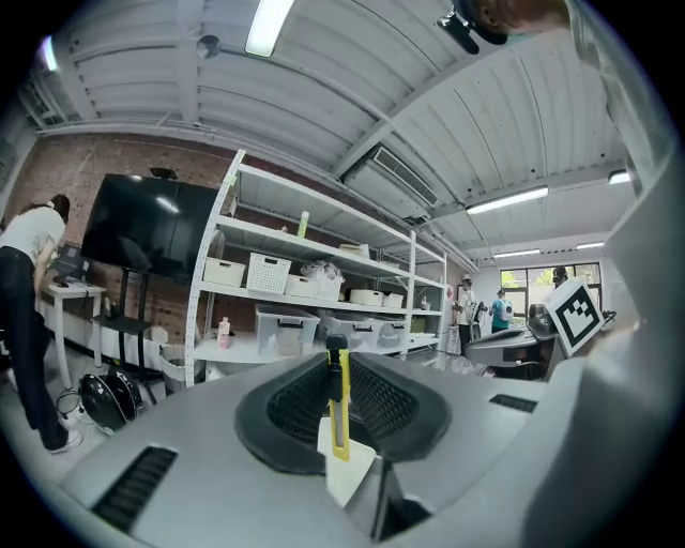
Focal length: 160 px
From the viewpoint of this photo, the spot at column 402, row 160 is one hundred seventy-seven centimetres away.
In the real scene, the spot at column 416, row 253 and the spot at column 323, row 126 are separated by two hundred one centimetres, point to point.
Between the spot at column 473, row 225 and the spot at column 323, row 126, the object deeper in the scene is the spot at column 473, row 225.
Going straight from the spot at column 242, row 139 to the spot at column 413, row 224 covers two hundred ninety-four centimetres.
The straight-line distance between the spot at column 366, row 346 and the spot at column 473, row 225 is three hundred sixty-one centimetres.
